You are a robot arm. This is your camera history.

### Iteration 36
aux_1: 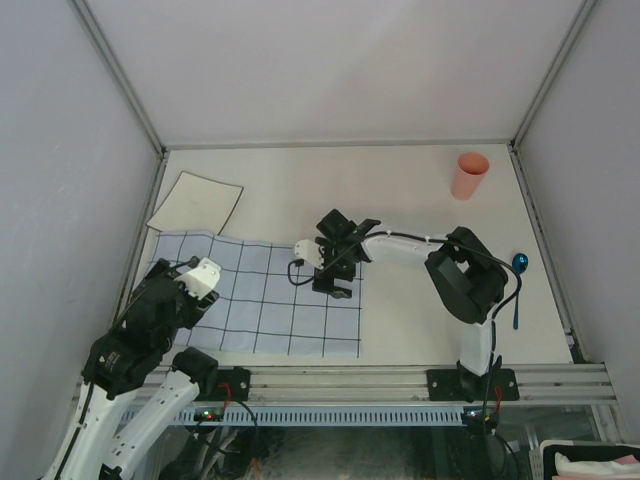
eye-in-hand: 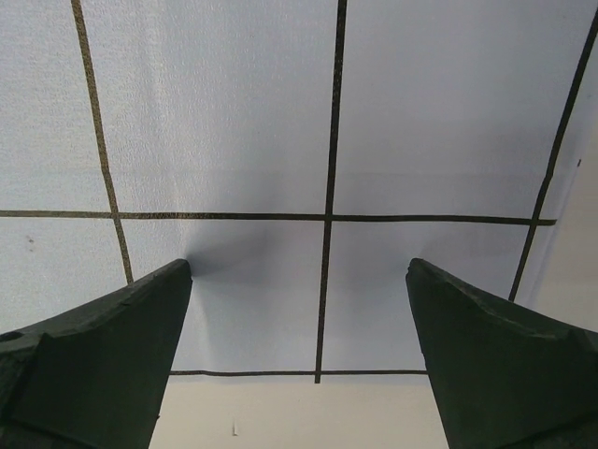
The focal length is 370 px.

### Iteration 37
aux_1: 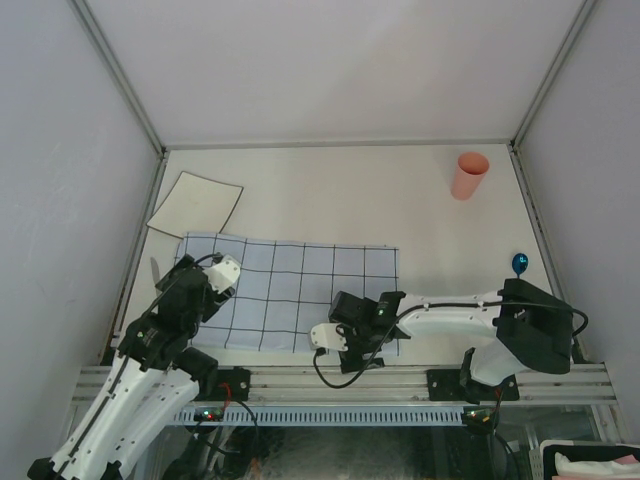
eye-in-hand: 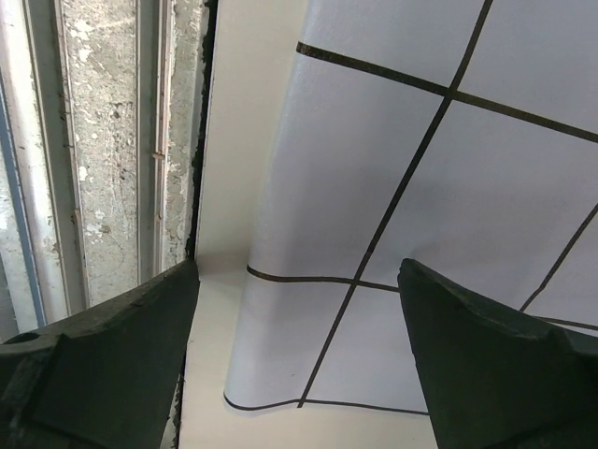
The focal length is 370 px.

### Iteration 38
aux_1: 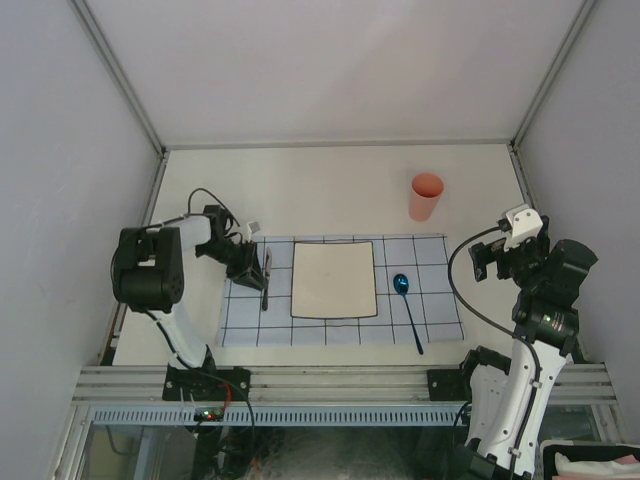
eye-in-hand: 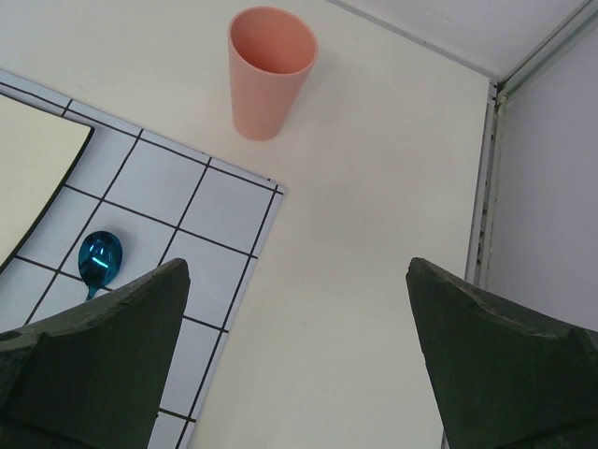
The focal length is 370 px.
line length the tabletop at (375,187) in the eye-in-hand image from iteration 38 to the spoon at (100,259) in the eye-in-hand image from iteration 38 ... 13 in
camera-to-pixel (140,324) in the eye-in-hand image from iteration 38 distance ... 4 in
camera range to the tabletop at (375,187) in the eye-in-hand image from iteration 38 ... 19 in
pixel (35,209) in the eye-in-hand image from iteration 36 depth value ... 5 in
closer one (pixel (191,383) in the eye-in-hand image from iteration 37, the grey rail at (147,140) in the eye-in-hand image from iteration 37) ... the grey rail at (147,140) in the eye-in-hand image from iteration 37
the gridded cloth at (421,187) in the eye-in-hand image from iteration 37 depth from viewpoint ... 5 in
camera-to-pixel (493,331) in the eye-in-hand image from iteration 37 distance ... 3 in
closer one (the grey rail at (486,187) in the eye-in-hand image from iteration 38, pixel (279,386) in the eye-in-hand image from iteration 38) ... pixel (279,386) in the eye-in-hand image from iteration 38
